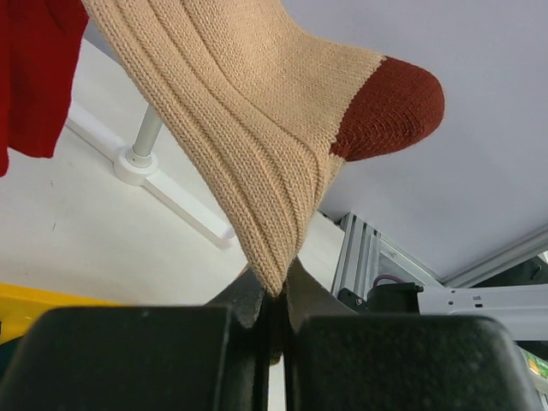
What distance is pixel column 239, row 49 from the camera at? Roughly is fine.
4 inches
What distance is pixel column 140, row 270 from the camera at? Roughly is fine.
16 inches
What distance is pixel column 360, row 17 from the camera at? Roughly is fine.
21 inches
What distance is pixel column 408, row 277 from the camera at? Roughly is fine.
29 inches
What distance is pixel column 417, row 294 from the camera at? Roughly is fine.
16 inches
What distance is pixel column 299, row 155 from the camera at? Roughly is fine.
4 inches
